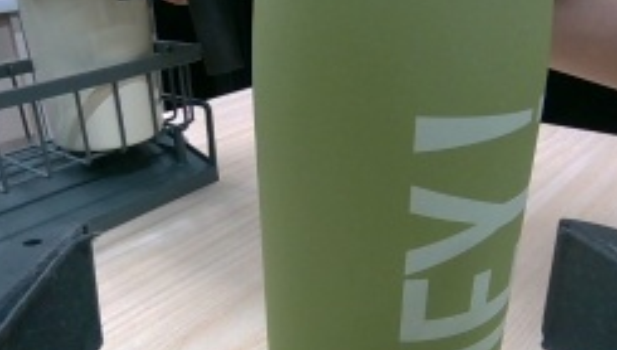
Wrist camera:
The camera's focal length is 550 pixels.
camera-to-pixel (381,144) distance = 110 mm.
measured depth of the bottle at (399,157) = 111 mm.
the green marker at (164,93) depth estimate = No green marker visible.
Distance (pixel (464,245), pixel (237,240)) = 230 mm.
